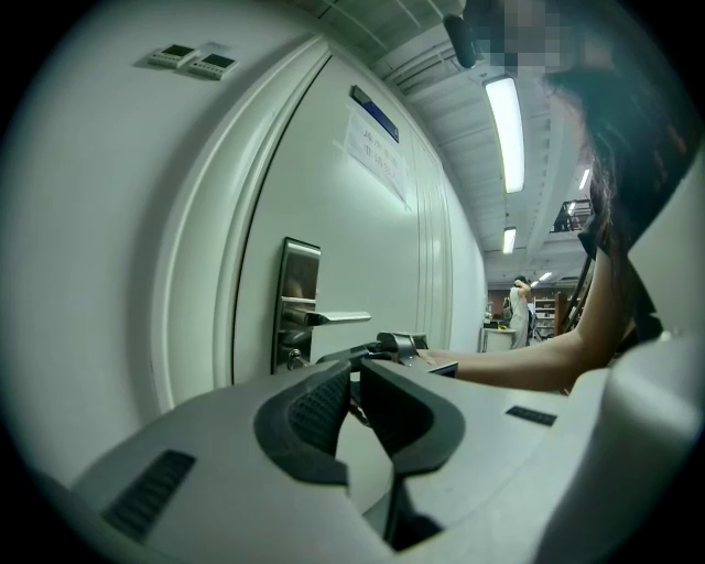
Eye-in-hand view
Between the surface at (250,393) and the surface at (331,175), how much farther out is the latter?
roughly 0.276 m
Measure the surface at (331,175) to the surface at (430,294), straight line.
roughly 0.605 m
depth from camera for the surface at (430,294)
roughly 0.694 m
